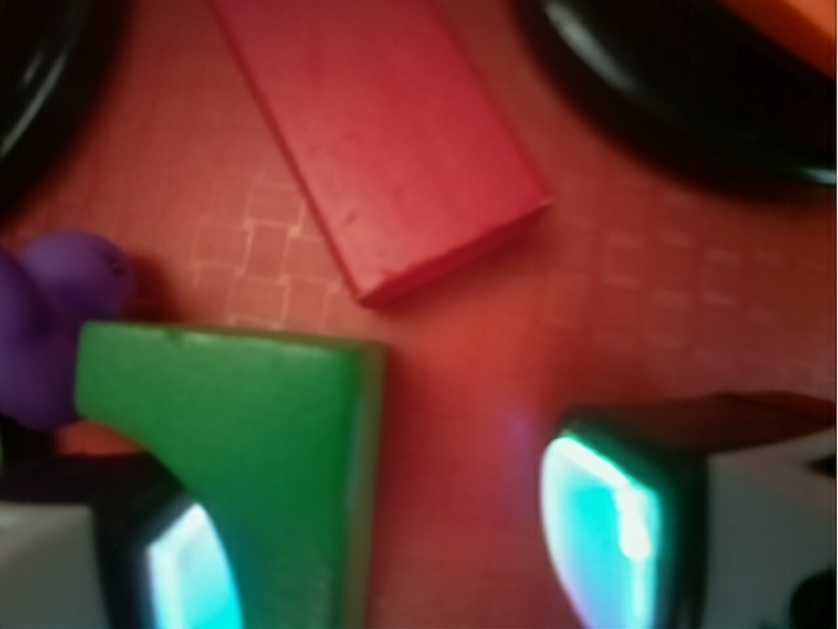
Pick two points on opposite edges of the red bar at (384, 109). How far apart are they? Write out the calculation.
Actual size ≈ 2.7 cm
Opposite edges: (287, 157), (471, 67)
Size in pixels = sqrt((471 - 287)^2 + (157 - 67)^2) = 205 px
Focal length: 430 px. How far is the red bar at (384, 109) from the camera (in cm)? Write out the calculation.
Depth = focal length * actual size / size in pixels = 430 * 2.7 / 205 = 5.7 cm
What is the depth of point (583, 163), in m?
0.068
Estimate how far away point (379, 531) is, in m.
0.067
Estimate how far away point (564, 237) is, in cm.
6.8
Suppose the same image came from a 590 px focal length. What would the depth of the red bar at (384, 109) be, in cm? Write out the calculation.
Depth = focal length * actual size / size in pixels = 590 * 2.7 / 205 = 7.8 cm
